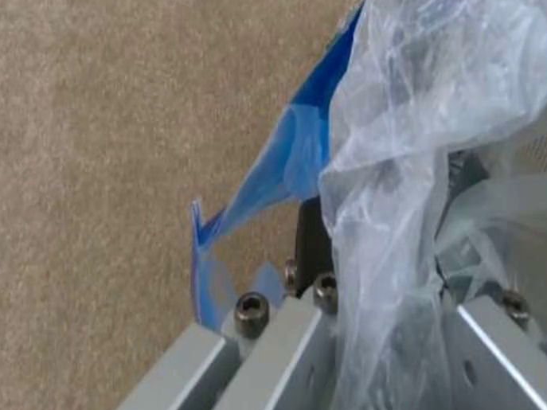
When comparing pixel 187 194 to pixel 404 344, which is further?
pixel 187 194

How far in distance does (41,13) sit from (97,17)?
0.185 feet

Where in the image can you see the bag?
(412,144)

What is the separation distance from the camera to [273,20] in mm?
447

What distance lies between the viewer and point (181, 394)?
2.87 inches

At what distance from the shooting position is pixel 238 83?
0.422 meters

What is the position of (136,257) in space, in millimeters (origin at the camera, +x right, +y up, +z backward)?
(-123, -36, -369)

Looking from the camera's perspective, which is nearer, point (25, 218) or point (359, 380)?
point (359, 380)

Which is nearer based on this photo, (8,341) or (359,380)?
(359,380)

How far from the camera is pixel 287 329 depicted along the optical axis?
86 mm

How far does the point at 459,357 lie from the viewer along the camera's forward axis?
8.8 centimetres

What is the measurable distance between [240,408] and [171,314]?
11.88 inches

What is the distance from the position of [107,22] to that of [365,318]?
42.7cm

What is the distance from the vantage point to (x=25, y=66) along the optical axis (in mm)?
414

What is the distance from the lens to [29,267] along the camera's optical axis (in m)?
0.363

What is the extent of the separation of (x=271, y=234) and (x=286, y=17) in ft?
0.658

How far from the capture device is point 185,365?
0.079m

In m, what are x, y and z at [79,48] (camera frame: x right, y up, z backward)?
(-0.200, 0.123, -0.423)
